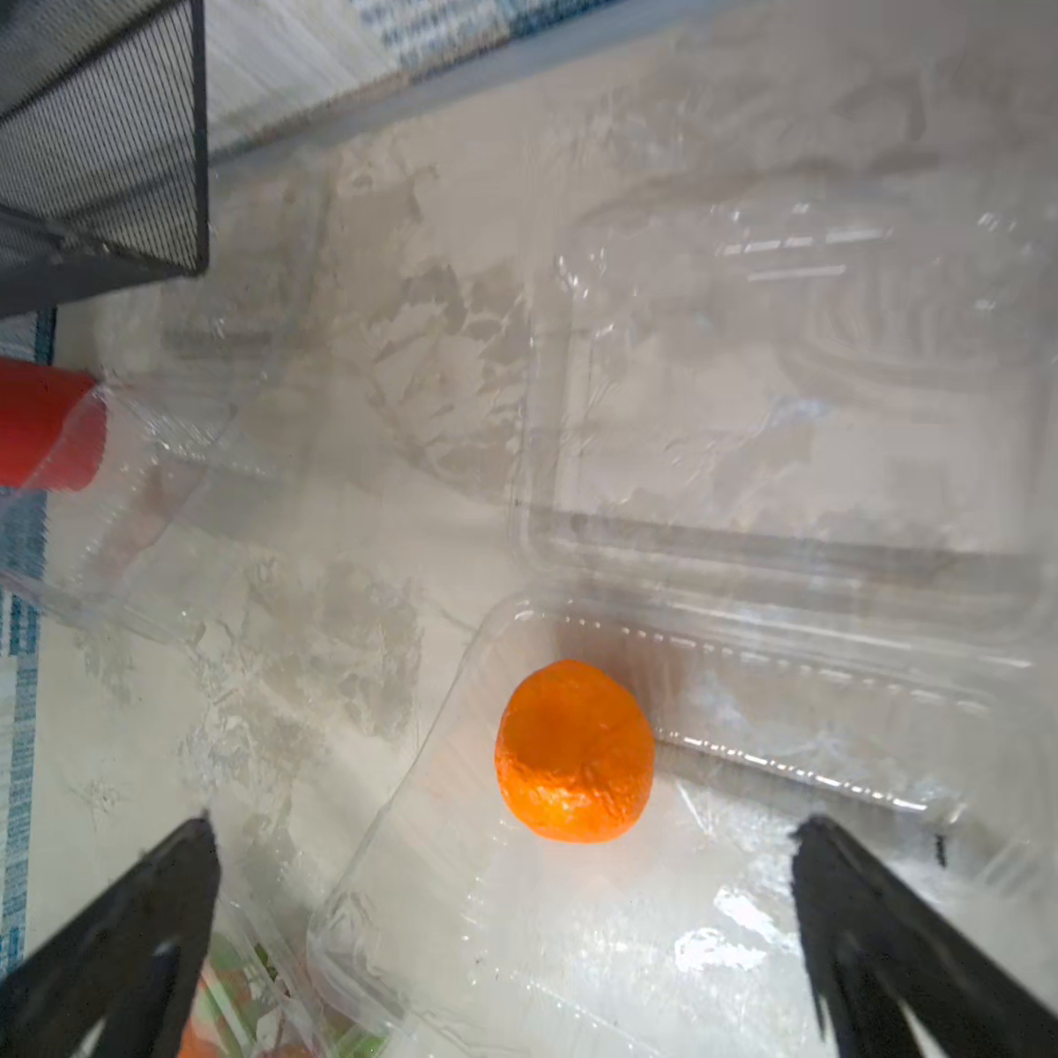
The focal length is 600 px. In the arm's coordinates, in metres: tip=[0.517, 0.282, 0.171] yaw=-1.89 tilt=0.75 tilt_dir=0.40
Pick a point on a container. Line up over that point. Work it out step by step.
Container: pixel (794, 512)
Spot straight below the gripper: (718, 702)
Gap right in the image ≈ 0.028 m
Gap up in the image ≈ 0.065 m
Image right, in the arm's axes = (cos(yaw), sin(yaw)) = (cos(-1.89), sin(-1.89)) = (-0.314, -0.949)
Image up, in the arm's axes = (-sin(yaw), cos(yaw)) = (0.949, -0.314)
Move = gap right × image right + gap up × image up = 0.028 × (-0.314, -0.949) + 0.065 × (0.949, -0.314) = (0.053, -0.047) m
Goal = tip + move = (0.517, 0.282) + (0.053, -0.047) = (0.570, 0.235) m
Distance to move = √(0.053² + (-0.047)²) = 0.071 m
Lined up before moving (within 0.02 m)? 0.071 ≥ 0.02, so no
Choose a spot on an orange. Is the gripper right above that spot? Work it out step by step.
Orange: pixel (577, 743)
Spot straight below the gripper: (718, 702)
Gap right in the image ≈ -0.038 m
Gap up in the image ≈ -0.010 m
Image right, in the arm's axes = (cos(yaw), sin(yaw)) = (cos(-1.89), sin(-1.89)) = (-0.314, -0.949)
Image up, in the arm's axes = (-sin(yaw), cos(yaw)) = (0.949, -0.314)
Move = gap right × image right + gap up × image up = -0.038 × (-0.314, -0.949) + (-0.010) × (0.949, -0.314) = (0.002, 0.039) m
Goal = tip + move = (0.517, 0.282) + (0.002, 0.039) = (0.519, 0.321) m
Distance to move = √(0.002² + 0.039²) = 0.039 m
Lined up (within 0.02 m)? 0.039 ≥ 0.02, so no
